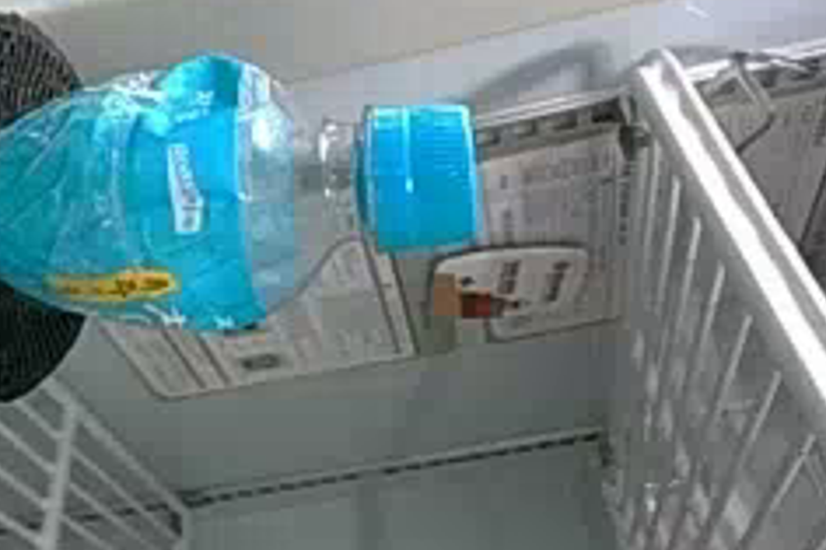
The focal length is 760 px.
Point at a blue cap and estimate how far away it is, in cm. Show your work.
Pixel: (418, 138)
Opposite edges: (413, 106), (426, 245)
Size in pixels = √((426 − 413)² + (245 − 106)²) = 140 px
True size ≈ 2.2 cm
Depth = focal length × true size ÷ size in pixels = 760 × 2.2 ÷ 140 = 11.9 cm
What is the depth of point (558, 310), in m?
0.368
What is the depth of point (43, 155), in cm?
12.1
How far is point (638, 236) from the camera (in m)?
0.299
